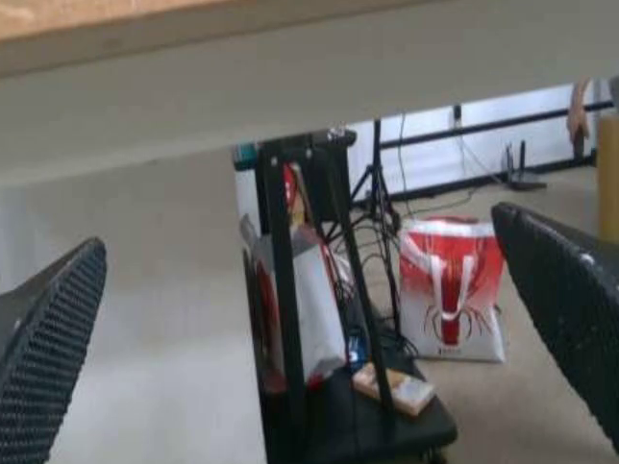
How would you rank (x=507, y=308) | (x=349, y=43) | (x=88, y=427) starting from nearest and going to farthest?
(x=349, y=43) → (x=88, y=427) → (x=507, y=308)

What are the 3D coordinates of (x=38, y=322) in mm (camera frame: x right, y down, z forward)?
(-49, 13, 81)

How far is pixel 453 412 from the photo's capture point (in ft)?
4.162

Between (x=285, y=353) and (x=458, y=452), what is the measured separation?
0.437m

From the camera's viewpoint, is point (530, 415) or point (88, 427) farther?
point (530, 415)

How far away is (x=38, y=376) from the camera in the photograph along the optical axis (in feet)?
0.267

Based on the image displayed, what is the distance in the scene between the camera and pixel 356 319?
1.517 meters

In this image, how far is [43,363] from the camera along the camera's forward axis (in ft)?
0.272

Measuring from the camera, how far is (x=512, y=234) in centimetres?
11.8

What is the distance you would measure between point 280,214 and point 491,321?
2.453 feet

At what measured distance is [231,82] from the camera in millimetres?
222

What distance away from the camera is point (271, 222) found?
0.979 metres

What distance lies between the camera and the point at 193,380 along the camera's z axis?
2.905ft

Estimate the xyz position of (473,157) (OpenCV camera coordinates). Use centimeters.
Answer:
(105.8, -36.7, 314.6)

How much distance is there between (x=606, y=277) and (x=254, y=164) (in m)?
0.929

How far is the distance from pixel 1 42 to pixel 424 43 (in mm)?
184

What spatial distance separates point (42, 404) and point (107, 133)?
0.163 metres

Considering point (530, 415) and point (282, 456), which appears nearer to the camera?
point (282, 456)

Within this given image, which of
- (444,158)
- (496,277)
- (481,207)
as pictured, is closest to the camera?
(496,277)

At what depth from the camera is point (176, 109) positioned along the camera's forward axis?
8.90 inches

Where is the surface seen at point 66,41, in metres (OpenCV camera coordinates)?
(-0.091, -0.054, 0.165)

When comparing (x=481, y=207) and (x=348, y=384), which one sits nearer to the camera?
(x=348, y=384)

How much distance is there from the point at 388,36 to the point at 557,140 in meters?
3.397
